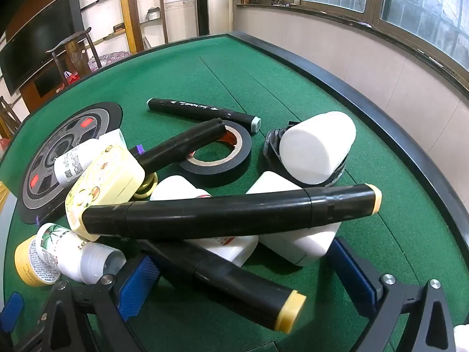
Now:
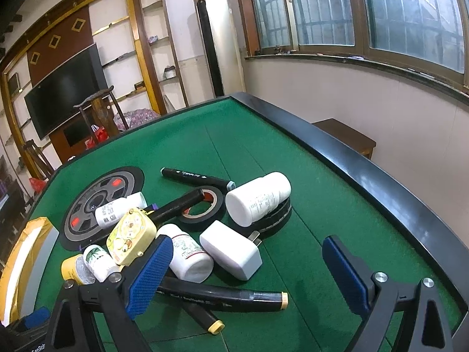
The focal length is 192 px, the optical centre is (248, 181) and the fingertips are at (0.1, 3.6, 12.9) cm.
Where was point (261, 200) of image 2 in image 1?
[336, 144]
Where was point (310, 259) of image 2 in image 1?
[371, 230]
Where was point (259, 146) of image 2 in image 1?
[275, 81]
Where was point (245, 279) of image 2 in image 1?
[300, 265]
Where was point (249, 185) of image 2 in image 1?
[315, 120]
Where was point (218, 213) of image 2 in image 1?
[245, 162]
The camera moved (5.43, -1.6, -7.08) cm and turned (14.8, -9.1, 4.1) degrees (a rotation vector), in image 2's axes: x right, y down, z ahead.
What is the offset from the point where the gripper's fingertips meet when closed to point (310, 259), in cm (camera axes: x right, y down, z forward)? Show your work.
In image 1: (371, 230)
Lens distortion: too large to triangulate
Depth ≈ 15.9 cm
Right of the camera ≈ 5.7 cm
Down from the camera ≈ 7.2 cm
Offset = (right, down, depth) − fingertips = (5.7, 7.2, 15.9) − (0.1, 3.6, 12.9) = (5.6, 3.6, 3.0) cm
Would the fingertips close on that exact spot? no
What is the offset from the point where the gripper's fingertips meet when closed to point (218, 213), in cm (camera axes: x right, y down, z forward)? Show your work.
In image 1: (245, 162)
Lens distortion: small
With the camera's turn undone = (245, 162) rotated by (-14.8, 9.1, -4.1) degrees = (276, 211)
Disparity in x = 276 − 218 = 58 px
Pixels from centre = 276 − 248 = 28 px
Depth = (focal length × move right − pixels from centre × move ahead) ÷ disparity = (192 × 5.43 − 28 × (-7.08)) ÷ 58 = (1042.56 − (-198.24)) ÷ 58 = 1240.8 ÷ 58 = 21.4 cm
Right of the camera = (x − centre x) × depth ÷ focal length = (218 − 248) × 21.4 ÷ 192 = -3.3 cm
Down from the camera = (y − centre y) × depth ÷ focal length = (213 − 181) × 21.4 ÷ 192 = 3.6 cm
Offset = (right, down, depth) − fingertips = (-3.3, 3.6, 21.4) − (0.1, 3.6, 12.9) = (-3.4, 0.0, 8.5) cm
Would the fingertips close on that exact spot? no
